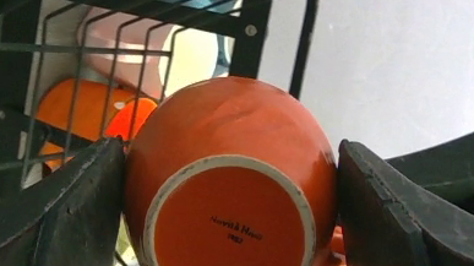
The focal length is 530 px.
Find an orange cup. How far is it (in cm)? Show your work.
Pixel: (230, 182)
Edge pixels: (125, 199), (334, 199)
Apparent size = 334 - 125 = 209 px
Physical size ≈ 5.1 cm
Distance = focal length · physical size / apparent size = 530 · 5.1 / 209 = 12.9 cm
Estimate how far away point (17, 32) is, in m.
0.38
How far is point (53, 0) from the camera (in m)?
0.45
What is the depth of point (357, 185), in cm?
11.7
